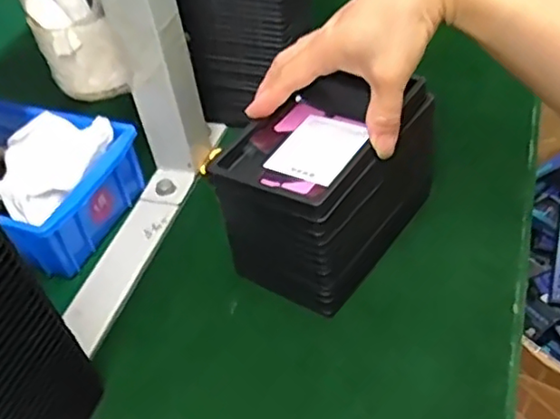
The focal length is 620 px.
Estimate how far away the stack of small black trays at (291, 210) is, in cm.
47.0
